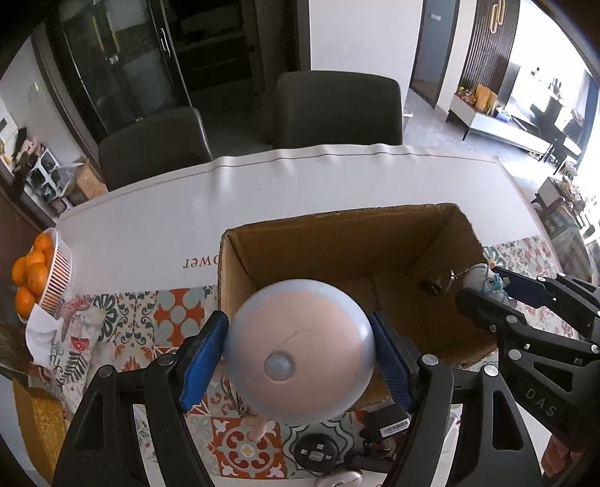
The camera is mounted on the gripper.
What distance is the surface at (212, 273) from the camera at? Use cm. About 33.9 centimetres.
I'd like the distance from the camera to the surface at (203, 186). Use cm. 43.3 centimetres or so.
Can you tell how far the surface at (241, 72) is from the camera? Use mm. That's 2237 millimetres.
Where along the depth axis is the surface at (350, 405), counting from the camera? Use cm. It's roughly 8.3 centimetres from the lens.
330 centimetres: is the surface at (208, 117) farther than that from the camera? No.
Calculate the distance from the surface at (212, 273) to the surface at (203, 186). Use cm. Roughly 20.3 centimetres in a straight line.
